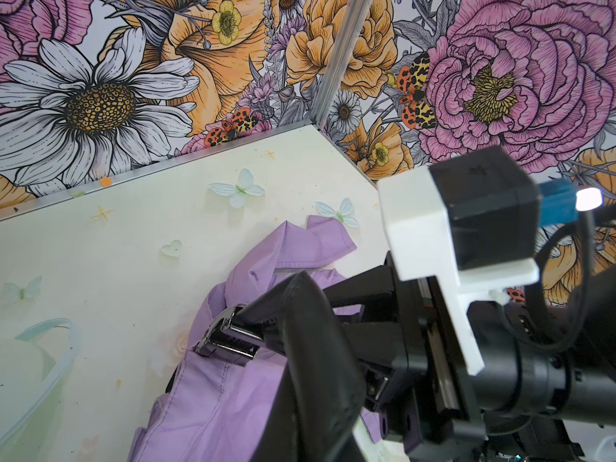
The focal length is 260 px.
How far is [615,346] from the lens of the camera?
0.372 feet

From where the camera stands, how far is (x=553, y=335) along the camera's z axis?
137 mm

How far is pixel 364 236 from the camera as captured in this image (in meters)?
0.63

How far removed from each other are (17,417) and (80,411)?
0.06 meters

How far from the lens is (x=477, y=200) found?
82 millimetres

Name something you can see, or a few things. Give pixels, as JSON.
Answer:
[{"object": "metal buckle", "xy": [228, 340]}]

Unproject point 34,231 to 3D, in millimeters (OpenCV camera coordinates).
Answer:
(-441, 1, 421)

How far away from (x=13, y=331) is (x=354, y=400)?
50.4cm

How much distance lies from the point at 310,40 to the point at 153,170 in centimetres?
46.5

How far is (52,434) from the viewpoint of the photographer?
0.32 m

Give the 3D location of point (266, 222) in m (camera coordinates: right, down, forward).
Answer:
(-0.091, -0.019, 0.566)

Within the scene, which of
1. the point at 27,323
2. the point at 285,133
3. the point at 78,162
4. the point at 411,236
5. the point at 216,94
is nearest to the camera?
the point at 411,236

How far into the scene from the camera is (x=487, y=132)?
0.55 meters

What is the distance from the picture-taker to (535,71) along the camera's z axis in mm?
462

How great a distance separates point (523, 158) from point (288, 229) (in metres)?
0.50

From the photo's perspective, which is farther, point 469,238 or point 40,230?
point 40,230

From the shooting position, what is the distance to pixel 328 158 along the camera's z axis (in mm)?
746

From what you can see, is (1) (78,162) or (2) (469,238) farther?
(1) (78,162)
